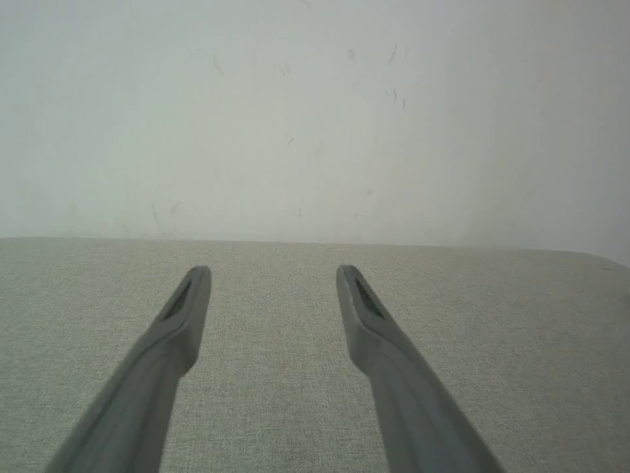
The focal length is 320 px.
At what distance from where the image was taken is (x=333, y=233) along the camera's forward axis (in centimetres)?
62.8

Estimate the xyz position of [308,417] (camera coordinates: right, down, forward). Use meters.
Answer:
(-0.005, 0.123, 0.222)

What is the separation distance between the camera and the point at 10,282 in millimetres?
311

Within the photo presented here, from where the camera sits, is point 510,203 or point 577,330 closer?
point 577,330

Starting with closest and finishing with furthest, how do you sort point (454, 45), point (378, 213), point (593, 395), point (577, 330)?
point (593, 395), point (577, 330), point (454, 45), point (378, 213)

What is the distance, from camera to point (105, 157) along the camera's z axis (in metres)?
0.492

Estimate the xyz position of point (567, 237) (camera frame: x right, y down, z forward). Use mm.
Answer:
(543, 2, 731)

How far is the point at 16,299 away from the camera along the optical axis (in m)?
0.289

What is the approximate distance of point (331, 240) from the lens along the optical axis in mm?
634

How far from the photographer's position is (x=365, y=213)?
61.9cm

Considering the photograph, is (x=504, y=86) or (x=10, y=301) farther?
(x=504, y=86)

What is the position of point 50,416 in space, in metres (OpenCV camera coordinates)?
(-0.175, 0.120, 0.196)

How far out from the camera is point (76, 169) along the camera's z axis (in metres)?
0.493

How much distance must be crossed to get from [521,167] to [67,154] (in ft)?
2.618

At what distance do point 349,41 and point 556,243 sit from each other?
2.026 ft

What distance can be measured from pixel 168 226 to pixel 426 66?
50.9 cm

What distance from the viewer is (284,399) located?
0.755 ft

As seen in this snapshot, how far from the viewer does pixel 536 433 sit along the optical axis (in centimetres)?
23.0

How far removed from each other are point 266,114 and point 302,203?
0.168 m

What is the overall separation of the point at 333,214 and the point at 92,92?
1.438ft

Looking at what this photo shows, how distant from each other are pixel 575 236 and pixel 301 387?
0.766 meters

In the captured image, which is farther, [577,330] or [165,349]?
[577,330]

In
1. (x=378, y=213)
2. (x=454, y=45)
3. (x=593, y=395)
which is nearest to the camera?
(x=593, y=395)
